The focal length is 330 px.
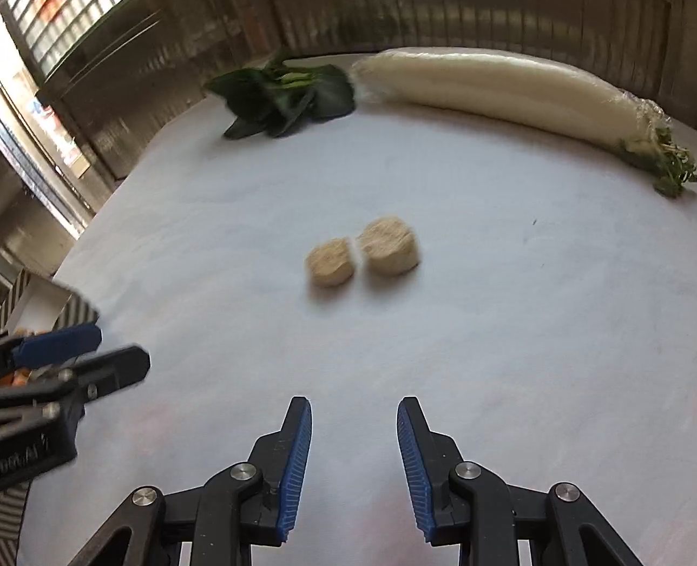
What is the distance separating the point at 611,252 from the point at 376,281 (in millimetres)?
155

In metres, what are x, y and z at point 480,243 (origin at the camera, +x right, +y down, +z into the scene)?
(0.078, -0.025, 0.188)

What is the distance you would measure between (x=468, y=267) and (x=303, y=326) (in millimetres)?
98

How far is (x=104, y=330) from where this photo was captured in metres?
0.22

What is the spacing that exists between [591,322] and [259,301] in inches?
7.55

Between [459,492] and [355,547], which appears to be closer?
[459,492]

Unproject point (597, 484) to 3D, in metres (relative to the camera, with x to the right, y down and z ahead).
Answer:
(0.114, 0.086, 0.098)

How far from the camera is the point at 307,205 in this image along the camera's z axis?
0.787ft

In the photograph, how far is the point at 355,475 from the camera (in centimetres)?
12.9

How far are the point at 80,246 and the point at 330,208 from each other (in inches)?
13.24

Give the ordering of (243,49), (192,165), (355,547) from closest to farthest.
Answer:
1. (355,547)
2. (192,165)
3. (243,49)

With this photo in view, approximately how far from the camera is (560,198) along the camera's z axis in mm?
197

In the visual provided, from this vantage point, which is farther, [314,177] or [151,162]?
[151,162]

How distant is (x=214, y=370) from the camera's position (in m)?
0.17

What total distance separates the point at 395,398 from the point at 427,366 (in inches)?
0.85

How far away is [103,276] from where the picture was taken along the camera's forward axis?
10.33 inches

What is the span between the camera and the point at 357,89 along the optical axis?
0.32 metres

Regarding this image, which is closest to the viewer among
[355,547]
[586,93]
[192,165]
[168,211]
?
[355,547]

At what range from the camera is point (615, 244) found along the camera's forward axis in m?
0.17

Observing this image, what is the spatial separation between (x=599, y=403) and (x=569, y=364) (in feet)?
0.09

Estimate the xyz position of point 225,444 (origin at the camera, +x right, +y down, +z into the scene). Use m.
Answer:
(-0.064, 0.081, 0.148)

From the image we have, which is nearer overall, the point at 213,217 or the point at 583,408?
the point at 583,408

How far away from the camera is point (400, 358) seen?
6.21 inches
